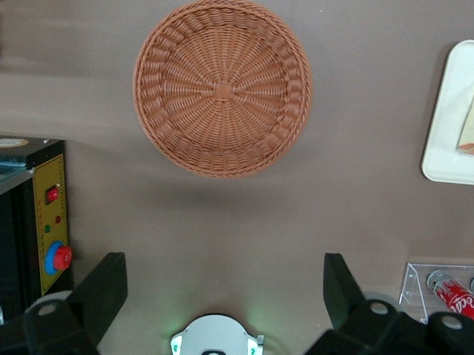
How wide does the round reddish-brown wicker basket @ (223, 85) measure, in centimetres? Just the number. 28.9
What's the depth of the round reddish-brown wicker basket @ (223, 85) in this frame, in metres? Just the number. 0.592
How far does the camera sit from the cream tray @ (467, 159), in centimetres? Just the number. 65.4
